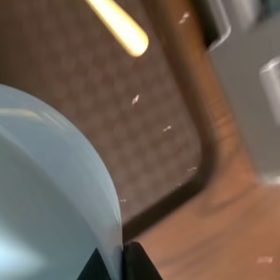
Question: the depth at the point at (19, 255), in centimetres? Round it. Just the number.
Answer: 14

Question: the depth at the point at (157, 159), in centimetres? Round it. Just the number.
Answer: 29

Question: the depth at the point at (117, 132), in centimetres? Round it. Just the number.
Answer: 27

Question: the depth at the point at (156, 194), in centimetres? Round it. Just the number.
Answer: 29

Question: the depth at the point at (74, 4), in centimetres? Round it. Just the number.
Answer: 26

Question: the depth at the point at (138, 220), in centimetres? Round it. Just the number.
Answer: 28

